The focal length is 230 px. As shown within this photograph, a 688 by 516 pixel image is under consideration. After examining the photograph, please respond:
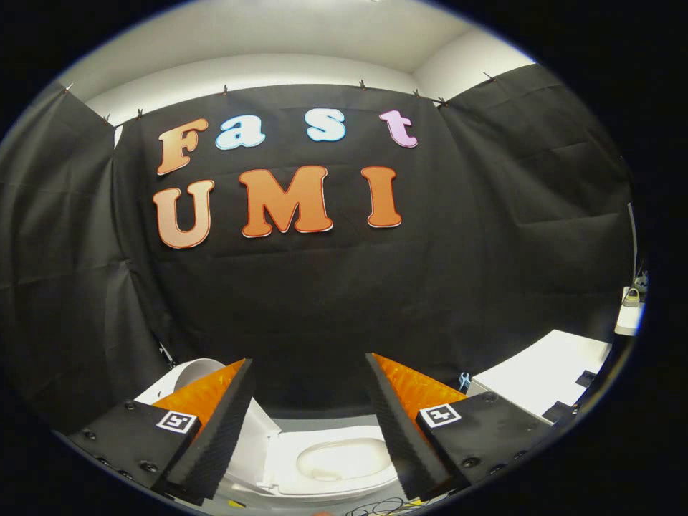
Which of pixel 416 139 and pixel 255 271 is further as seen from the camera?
pixel 416 139

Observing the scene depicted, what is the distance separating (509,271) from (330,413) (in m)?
1.288

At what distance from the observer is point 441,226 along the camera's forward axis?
1.084 metres

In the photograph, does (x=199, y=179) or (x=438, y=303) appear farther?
(x=438, y=303)

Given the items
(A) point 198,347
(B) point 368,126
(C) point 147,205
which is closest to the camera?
(C) point 147,205

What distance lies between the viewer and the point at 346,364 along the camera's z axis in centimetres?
101.6

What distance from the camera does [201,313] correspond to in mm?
910

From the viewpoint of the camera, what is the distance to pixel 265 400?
3.277ft

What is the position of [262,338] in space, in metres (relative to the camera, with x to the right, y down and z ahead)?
(-0.358, 0.419, 0.955)

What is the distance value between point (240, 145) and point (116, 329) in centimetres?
114.6

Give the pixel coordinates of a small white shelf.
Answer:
(630, 319)

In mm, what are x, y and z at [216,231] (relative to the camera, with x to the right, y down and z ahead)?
(-531, -137, 883)

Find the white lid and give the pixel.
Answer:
(194,374)

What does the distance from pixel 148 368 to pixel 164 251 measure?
0.680 metres

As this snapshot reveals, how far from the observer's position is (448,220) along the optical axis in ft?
3.586

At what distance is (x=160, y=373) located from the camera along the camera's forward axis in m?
0.767

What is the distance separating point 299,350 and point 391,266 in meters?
0.601

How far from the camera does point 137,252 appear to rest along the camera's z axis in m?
0.821

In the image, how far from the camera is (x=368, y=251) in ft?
3.290
